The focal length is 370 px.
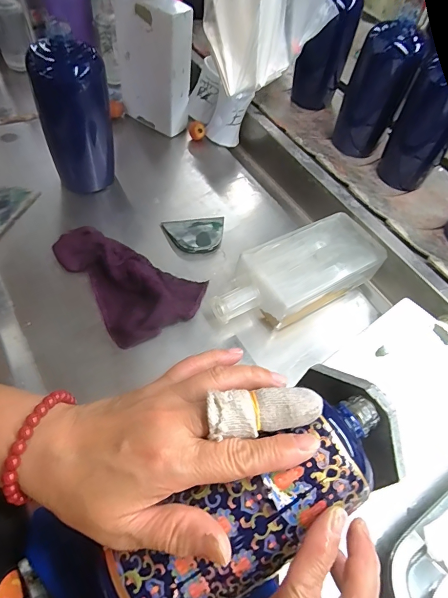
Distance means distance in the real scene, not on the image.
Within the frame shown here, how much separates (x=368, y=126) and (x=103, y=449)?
59.0cm

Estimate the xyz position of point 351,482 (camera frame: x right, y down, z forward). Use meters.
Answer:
(0.073, 0.105, 0.213)

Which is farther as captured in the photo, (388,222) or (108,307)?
(388,222)

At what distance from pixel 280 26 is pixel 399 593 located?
0.562m

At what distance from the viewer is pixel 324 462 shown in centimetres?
21.1

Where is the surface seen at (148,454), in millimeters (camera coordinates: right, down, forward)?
(-39, 80, 191)

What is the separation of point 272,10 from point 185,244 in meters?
0.265

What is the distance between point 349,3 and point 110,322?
1.868ft

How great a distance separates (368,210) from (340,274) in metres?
0.141

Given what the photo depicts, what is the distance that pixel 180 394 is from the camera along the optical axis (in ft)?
0.740

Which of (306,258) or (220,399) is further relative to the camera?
(306,258)

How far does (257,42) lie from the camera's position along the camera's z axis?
0.386 meters

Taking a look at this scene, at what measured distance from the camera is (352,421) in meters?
0.251

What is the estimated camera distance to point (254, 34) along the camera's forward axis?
379 millimetres

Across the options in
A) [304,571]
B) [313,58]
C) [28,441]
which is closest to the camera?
[304,571]

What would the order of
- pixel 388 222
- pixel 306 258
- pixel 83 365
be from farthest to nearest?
pixel 388 222 → pixel 306 258 → pixel 83 365

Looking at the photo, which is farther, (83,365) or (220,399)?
(83,365)

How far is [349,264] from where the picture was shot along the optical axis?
0.439 m

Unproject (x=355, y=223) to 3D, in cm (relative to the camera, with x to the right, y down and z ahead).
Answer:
(17.1, -9.8, 48.4)

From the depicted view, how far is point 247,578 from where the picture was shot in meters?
0.201

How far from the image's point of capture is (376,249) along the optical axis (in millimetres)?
463

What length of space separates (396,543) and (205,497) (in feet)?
0.652

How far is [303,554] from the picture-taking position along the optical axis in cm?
18.9
